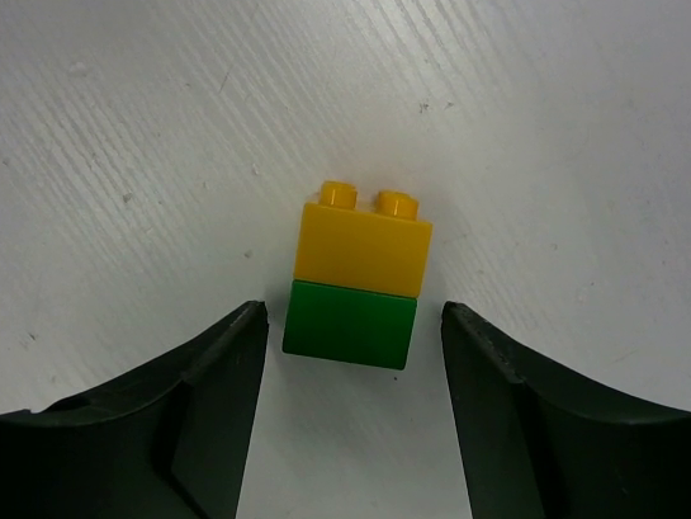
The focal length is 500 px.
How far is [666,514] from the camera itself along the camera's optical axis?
0.155 ft

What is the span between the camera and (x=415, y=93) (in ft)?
0.469

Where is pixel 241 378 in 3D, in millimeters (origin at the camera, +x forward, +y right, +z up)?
(121, -25, -29)

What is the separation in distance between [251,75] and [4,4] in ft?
0.231

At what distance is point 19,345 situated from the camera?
6.19 inches

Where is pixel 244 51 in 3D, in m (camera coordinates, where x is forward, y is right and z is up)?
(0.140, -0.029, 0.059)

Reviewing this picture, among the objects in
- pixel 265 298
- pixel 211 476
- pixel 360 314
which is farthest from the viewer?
pixel 265 298

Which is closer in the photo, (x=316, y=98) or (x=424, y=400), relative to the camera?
(x=316, y=98)

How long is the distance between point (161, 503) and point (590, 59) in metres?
0.152

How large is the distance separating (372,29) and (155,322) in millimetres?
109

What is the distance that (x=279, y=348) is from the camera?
0.159 metres

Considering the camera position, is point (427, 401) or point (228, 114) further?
point (427, 401)

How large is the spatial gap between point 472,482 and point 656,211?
4.00 inches

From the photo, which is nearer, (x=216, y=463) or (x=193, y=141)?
(x=216, y=463)

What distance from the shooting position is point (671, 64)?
14.2 cm

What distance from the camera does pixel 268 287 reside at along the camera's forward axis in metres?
0.155

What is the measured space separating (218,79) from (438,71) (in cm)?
6.3

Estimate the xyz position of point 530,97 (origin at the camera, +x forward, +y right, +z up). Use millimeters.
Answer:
(144, 54, 48)

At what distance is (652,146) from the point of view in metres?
0.148

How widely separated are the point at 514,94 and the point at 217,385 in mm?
113

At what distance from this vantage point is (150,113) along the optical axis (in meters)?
0.143

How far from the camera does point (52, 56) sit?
0.456 ft

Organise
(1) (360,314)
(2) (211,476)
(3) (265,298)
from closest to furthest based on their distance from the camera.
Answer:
(2) (211,476)
(1) (360,314)
(3) (265,298)
